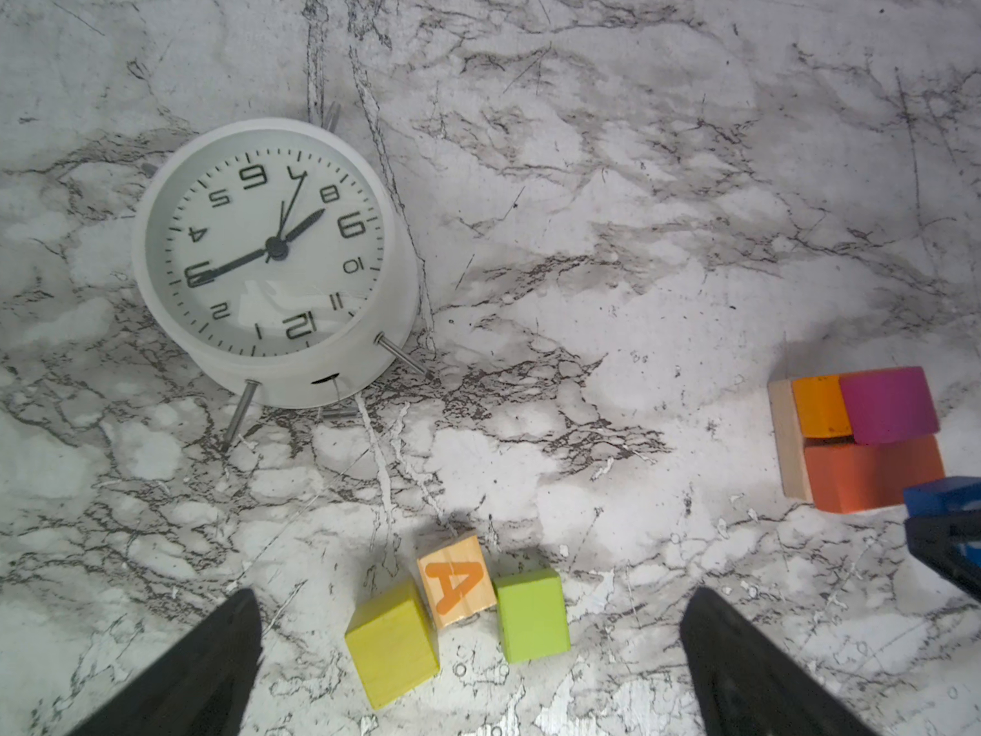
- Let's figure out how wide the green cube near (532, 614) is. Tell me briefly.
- In reality, the green cube near (532, 614) is 3.1 centimetres wide.
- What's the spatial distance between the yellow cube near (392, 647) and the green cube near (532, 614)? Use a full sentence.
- distance from the yellow cube near (392, 647) to the green cube near (532, 614) is roughly 6.4 centimetres
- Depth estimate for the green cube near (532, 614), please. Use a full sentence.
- The green cube near (532, 614) is at a depth of 19.7 centimetres.
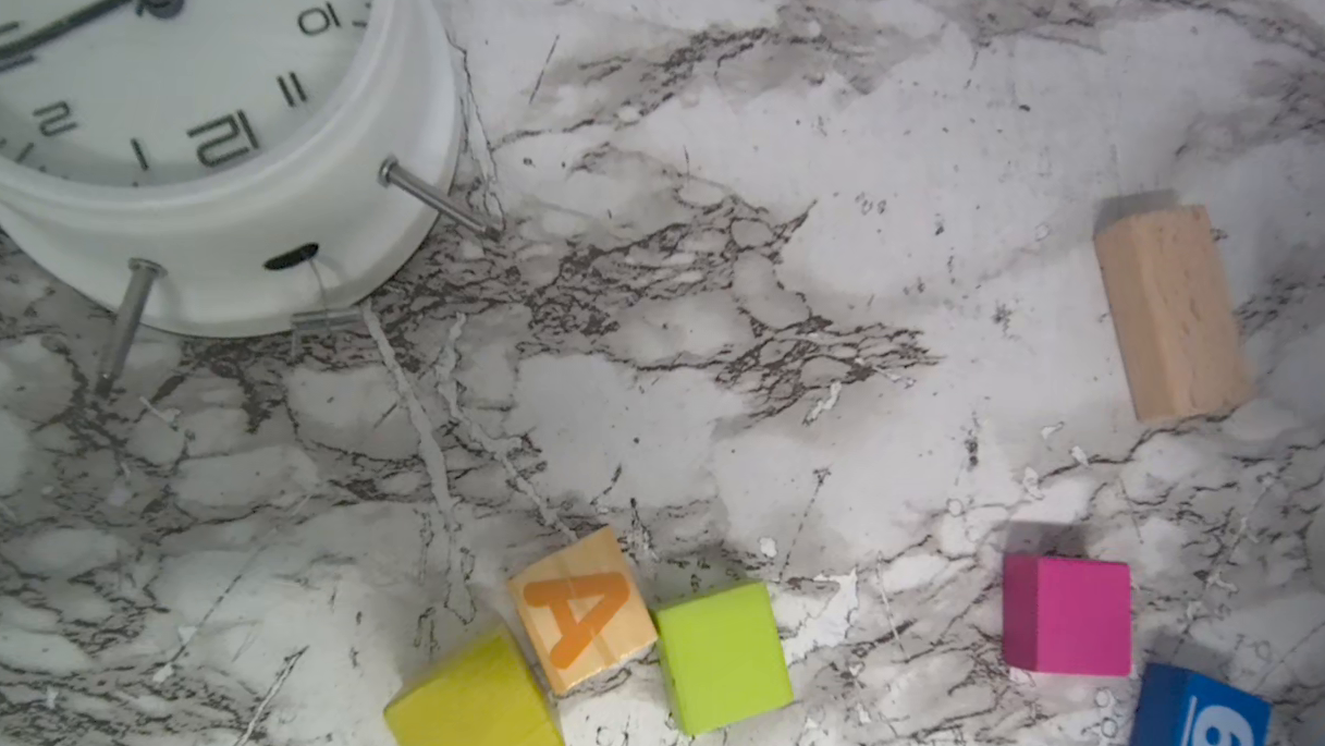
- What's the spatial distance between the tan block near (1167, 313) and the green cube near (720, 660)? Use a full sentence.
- distance from the tan block to the green cube near (720, 660) is roughly 16.6 centimetres
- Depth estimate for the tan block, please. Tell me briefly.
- The tan block is at a depth of 21.9 centimetres.
